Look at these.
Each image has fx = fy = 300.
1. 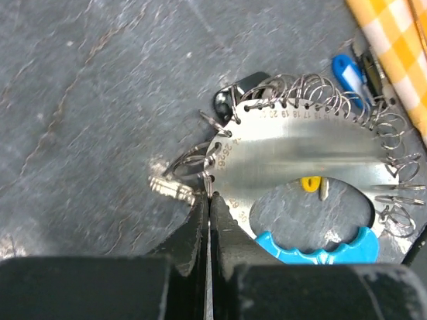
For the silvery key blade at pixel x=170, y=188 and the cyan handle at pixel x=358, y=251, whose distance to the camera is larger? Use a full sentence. Between the silvery key blade at pixel x=170, y=188 and the cyan handle at pixel x=358, y=251, the one lying at greater depth is the cyan handle.
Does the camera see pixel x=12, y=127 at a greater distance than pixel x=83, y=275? Yes.
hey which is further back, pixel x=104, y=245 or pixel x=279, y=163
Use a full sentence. Of pixel x=104, y=245 and pixel x=279, y=163, the one with the larger depth is pixel x=279, y=163.
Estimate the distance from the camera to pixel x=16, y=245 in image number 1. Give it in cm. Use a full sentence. The range from the camera to pixel x=16, y=245 in image number 1 is 13.1 centimetres.
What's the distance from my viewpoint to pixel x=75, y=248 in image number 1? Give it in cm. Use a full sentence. The camera's distance to pixel x=75, y=248 in image number 1 comes out to 14.1 centimetres.
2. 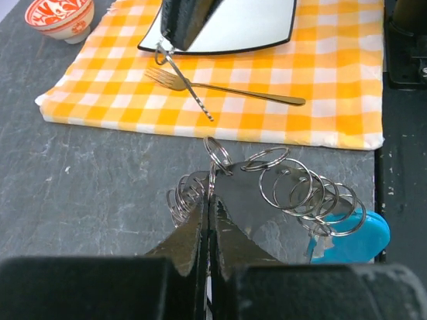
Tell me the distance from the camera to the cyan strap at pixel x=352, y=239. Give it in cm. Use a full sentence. The camera's distance to the cyan strap at pixel x=352, y=239 comes out to 15.8 centimetres.
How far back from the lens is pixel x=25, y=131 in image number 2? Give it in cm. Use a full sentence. The camera sees pixel x=25, y=131 in image number 2 at a depth of 43.2 centimetres.
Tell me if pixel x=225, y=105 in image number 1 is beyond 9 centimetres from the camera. Yes.
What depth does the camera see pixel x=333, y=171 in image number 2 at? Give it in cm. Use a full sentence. The camera sees pixel x=333, y=171 in image number 2 at a depth of 30.5 centimetres.
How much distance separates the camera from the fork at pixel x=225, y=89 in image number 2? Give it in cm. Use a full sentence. The camera sees the fork at pixel x=225, y=89 in image number 2 at a depth of 38.6 centimetres.
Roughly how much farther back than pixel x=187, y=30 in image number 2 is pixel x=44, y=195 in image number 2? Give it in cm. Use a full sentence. Subtracting the depth of pixel x=187, y=30 in image number 2 from that of pixel x=44, y=195 in image number 2 gives 23.7 centimetres.
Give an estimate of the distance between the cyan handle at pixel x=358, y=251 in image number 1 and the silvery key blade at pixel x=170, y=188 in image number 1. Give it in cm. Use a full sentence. Measured point to point, the cyan handle at pixel x=358, y=251 in image number 1 and the silvery key blade at pixel x=170, y=188 in image number 1 are 13.9 centimetres apart.
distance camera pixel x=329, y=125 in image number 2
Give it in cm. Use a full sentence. From where the picture was taken, pixel x=329, y=125 in image number 2 is about 32.3 centimetres away.
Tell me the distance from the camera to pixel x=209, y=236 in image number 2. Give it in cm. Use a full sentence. Measured from the camera, pixel x=209, y=236 in image number 2 is 9.8 centimetres away.
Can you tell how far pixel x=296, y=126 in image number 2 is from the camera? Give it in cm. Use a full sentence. Pixel x=296, y=126 in image number 2 has a depth from the camera of 33.1 centimetres.
